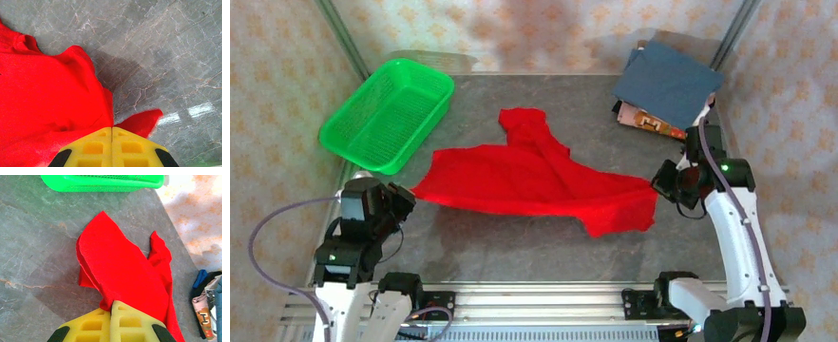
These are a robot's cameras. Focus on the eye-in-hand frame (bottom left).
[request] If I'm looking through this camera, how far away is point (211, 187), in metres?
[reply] That's 0.490 metres.
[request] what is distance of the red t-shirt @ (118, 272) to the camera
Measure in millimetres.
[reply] About 357 millimetres.
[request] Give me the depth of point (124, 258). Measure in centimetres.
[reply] The camera is 38.2 centimetres from point (124, 258).
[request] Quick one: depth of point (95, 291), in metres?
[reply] I'd estimate 0.329 metres.
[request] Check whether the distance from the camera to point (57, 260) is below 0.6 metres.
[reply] yes
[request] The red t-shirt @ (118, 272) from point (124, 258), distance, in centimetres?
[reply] That's roughly 4.8 centimetres.
